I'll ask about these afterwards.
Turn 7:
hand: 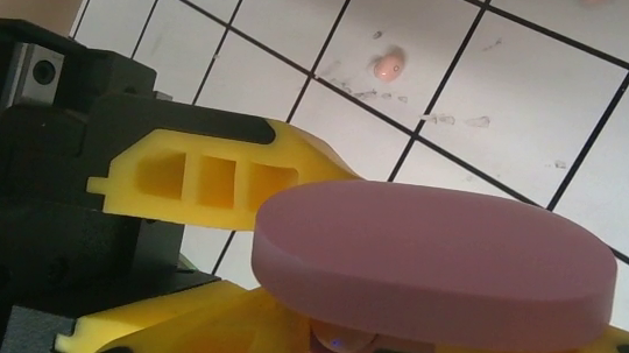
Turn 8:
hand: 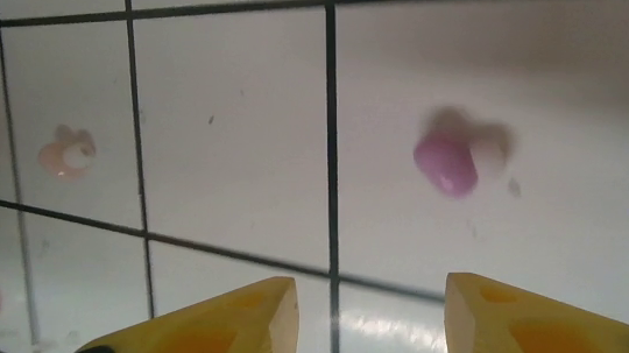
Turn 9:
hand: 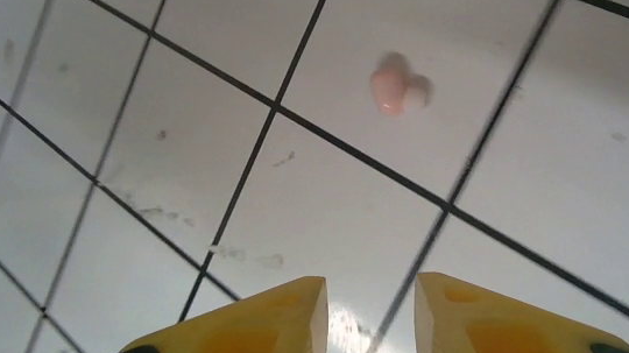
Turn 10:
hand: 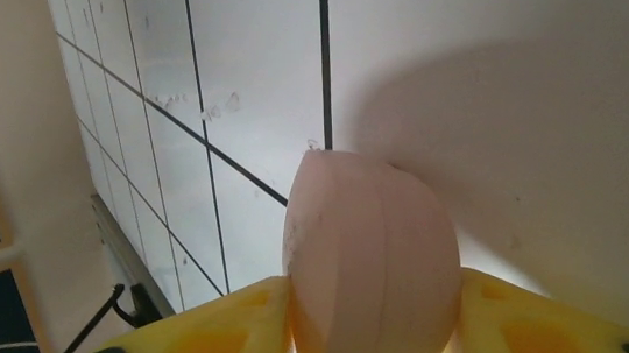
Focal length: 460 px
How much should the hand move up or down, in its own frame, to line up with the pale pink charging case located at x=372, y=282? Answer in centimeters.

up by 1.3 cm

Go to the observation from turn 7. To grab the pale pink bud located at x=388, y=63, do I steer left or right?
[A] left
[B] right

B

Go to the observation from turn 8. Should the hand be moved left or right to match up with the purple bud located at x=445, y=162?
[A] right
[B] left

A

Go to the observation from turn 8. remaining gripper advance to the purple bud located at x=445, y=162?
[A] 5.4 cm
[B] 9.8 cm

A

